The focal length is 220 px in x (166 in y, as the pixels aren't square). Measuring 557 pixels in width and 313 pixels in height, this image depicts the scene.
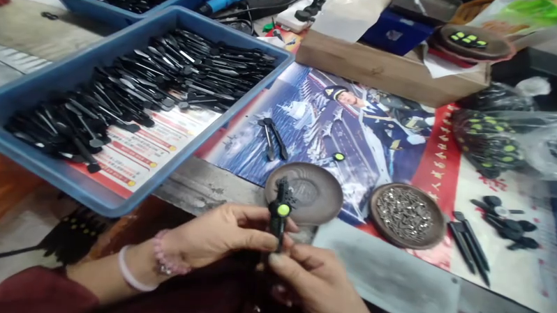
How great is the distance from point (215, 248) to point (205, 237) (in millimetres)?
16

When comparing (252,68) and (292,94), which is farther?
(292,94)

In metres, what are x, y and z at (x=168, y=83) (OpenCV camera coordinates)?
(-0.198, -0.175, 0.353)

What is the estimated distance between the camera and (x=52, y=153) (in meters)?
0.259

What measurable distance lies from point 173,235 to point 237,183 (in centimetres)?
13.3

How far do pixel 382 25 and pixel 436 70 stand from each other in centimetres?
14.5

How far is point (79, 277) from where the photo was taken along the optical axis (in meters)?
0.223

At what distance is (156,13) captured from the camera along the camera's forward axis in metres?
0.336

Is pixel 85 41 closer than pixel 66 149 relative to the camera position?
No

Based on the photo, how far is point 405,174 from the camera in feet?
1.447

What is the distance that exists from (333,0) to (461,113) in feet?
1.300

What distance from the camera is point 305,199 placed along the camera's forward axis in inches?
14.23

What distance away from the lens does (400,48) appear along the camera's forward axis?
40.2 centimetres

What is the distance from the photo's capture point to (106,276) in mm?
224

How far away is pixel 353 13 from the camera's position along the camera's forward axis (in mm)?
345

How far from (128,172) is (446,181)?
0.534 m

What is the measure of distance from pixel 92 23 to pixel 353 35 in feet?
1.889

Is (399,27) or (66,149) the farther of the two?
(399,27)

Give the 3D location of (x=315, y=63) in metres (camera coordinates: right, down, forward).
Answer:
(0.081, -0.271, 0.473)

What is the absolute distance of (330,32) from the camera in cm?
38.8

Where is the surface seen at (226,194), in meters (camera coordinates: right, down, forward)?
(-0.079, 0.076, 0.337)
